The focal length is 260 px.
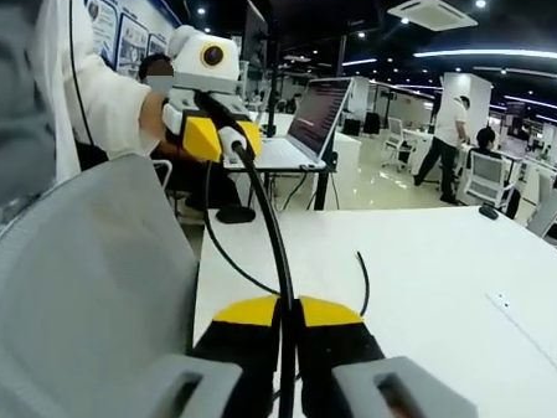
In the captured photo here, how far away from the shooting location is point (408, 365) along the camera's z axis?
55 mm

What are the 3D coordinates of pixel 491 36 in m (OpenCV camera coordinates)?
(3.436, -2.665, 2.398)

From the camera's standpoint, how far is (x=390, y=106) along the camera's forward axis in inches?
197.25

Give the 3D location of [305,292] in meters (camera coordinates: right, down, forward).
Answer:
(0.047, 0.150, 0.450)

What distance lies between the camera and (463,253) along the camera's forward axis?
0.573 m

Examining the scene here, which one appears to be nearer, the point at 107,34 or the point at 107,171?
the point at 107,171

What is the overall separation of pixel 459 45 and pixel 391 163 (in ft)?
9.137

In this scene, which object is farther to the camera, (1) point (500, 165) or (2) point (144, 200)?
(1) point (500, 165)

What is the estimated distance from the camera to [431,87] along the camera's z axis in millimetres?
4652

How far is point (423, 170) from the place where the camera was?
3.520 m

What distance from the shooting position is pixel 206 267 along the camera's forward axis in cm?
48.4

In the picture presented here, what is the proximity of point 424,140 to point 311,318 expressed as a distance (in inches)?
177.45

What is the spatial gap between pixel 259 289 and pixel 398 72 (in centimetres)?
585.4

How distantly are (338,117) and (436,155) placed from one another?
3.449m

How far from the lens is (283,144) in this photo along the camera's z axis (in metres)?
0.875

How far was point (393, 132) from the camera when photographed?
14.352 feet

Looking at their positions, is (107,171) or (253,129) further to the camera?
(107,171)

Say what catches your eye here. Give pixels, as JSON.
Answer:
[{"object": "cable", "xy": [268, 223]}]
